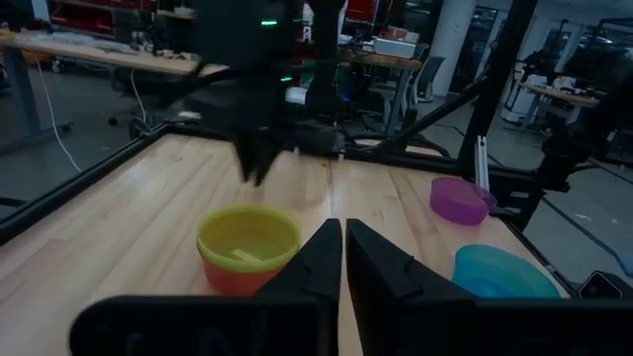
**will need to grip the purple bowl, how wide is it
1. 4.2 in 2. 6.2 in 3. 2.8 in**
1

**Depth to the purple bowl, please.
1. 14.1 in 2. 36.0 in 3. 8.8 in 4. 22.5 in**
4

